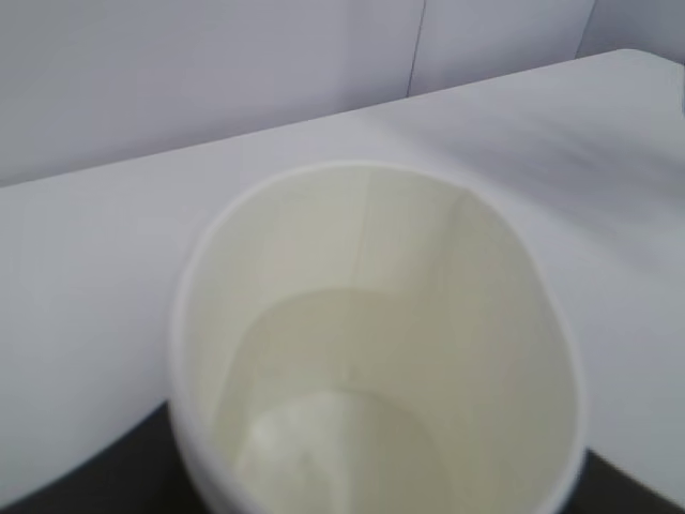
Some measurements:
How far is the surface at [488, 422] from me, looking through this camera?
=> 98 millimeters
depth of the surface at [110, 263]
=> 230 millimeters
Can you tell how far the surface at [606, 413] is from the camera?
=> 198 millimeters
